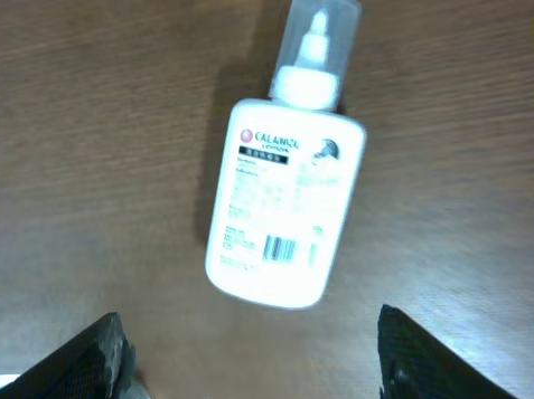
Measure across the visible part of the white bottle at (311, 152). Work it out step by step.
Real span ≈ 6.0 cm
Edges: (227, 136), (359, 162)
Span in pixels = √((359 − 227)² + (162 − 136)²) = 135 px
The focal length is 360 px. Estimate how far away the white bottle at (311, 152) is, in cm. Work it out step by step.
Depth = focal length × real span / span in pixels = 360 × 6.0 / 135 = 16.0 cm
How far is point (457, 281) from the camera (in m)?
0.195
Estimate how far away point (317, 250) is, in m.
0.169
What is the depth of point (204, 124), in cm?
19.5
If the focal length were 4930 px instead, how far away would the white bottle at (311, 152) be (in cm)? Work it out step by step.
Depth = focal length × real span / span in pixels = 4930 × 6.0 / 135 = 219.1 cm
